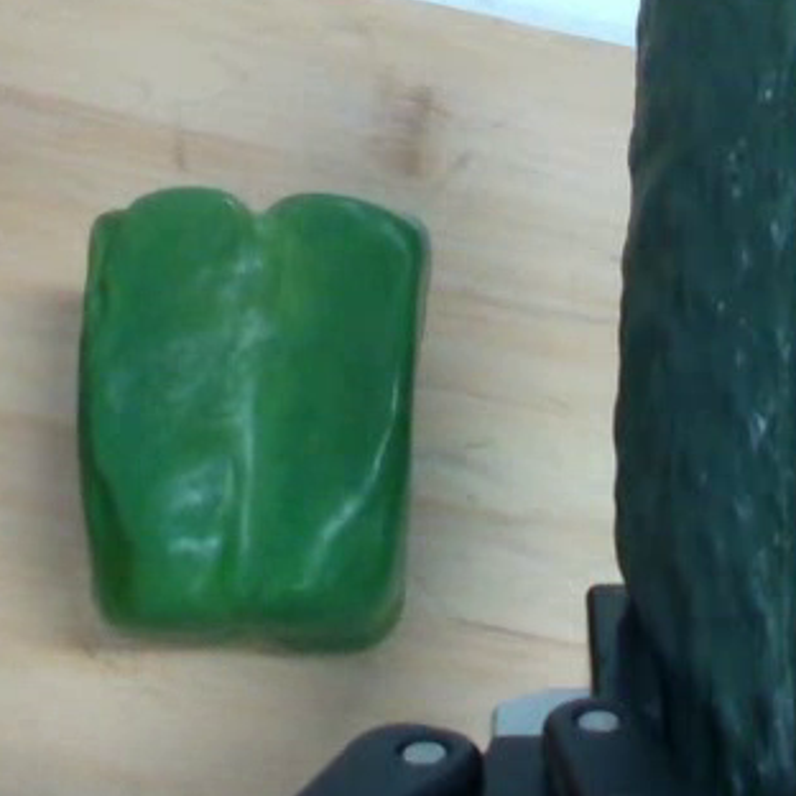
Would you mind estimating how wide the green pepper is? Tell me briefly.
Approximately 2.2 inches.
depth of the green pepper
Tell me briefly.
Around 10.4 inches.
